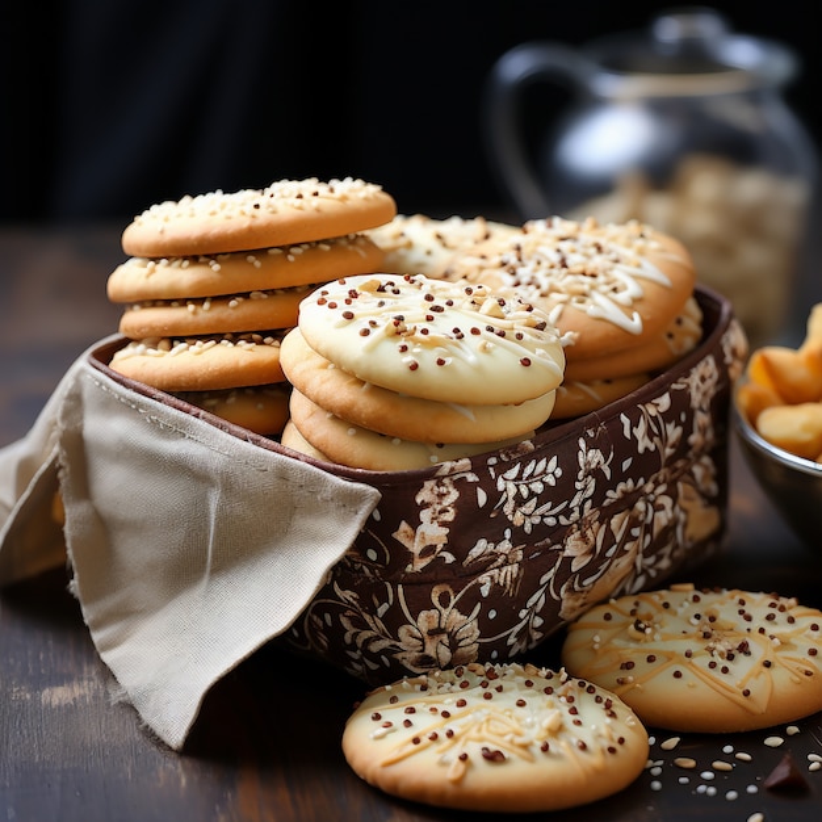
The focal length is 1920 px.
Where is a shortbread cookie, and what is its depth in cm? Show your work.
Position in the image: (495, 739)
Opposite edges: (343, 734), (648, 745)
Apparent span = sqrt((648 - 343)^2 + (745 - 734)^2) = 305 px
Real span: about 7.1 cm
Distance = focal length * real span / apparent span = 1920 * 7.1 / 305 = 44.7 cm
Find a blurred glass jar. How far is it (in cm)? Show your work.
Position in the image: (669, 150)
Opposite edges: (500, 58), (805, 223)
Apparent span = sqrt((805 - 500)^2 + (223 - 58)^2) = 347 px
Real span: about 13.8 cm
Distance = focal length * real span / apparent span = 1920 * 13.8 / 347 = 76.4 cm
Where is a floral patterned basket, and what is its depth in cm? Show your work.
Position in the image: (532, 524)
Opposite edges: (296, 650), (725, 422)
Apparent span = sqrt((725 - 296)^2 + (650 - 422)^2) = 486 px
Real span: about 12.1 cm
Distance = focal length * real span / apparent span = 1920 * 12.1 / 486 = 47.8 cm
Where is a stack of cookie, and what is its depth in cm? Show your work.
Position in the image: (237, 286)
Opposite edges: (134, 378), (363, 181)
Apparent span = sqrt((363 - 134)^2 + (378 - 181)^2) = 302 px
Real span: about 7.9 cm
Distance = focal length * real span / apparent span = 1920 * 7.9 / 302 = 50.2 cm
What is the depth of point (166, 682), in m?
0.471
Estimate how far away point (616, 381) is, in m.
0.517
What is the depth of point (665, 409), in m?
0.508
